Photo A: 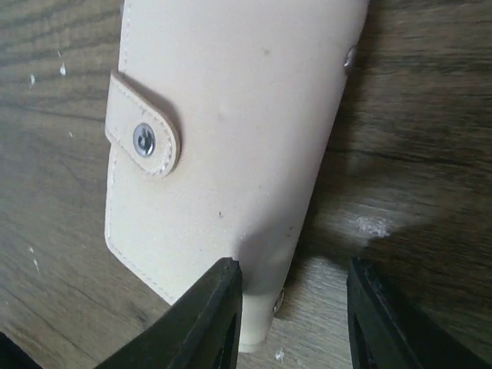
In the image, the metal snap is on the left.
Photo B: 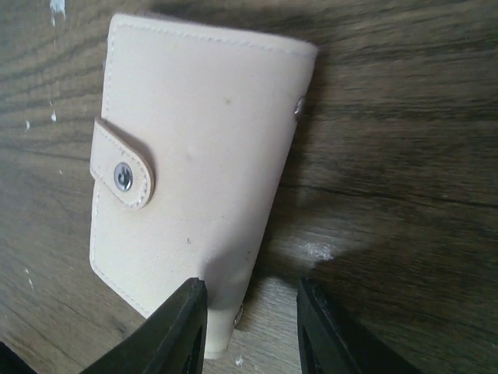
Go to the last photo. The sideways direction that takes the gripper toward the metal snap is left.
